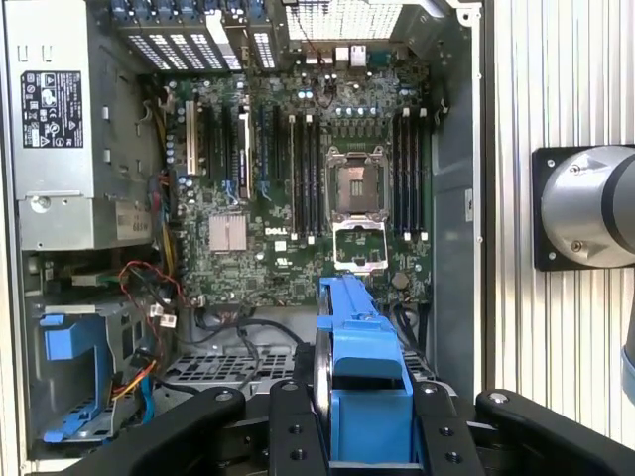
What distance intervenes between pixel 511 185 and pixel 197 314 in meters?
0.44

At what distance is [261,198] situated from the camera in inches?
19.29

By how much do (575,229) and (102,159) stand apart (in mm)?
524

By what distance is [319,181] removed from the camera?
0.49 m

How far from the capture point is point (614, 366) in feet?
1.72

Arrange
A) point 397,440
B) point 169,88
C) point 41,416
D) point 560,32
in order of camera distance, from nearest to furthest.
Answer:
point 397,440
point 41,416
point 169,88
point 560,32

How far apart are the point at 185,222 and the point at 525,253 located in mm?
446

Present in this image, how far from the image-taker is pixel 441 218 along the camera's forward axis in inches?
18.46

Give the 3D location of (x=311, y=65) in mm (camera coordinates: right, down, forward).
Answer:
(-7, -217, 477)

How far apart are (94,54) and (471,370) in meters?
0.44

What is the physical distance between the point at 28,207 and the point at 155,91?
0.20 metres

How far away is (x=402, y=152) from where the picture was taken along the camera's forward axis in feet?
1.60

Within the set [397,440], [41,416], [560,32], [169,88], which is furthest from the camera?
[560,32]

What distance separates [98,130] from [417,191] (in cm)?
35.2

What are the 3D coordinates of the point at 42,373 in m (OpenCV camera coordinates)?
(-0.263, 0.124, 0.371)

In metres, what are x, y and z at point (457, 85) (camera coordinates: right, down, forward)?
(0.143, -0.161, 0.397)

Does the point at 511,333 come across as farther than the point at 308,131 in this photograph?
Yes

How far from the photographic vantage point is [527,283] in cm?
52.3

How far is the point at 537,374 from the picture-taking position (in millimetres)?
524

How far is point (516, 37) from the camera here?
506 mm

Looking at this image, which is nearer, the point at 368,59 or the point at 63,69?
the point at 63,69

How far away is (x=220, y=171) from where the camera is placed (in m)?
0.49
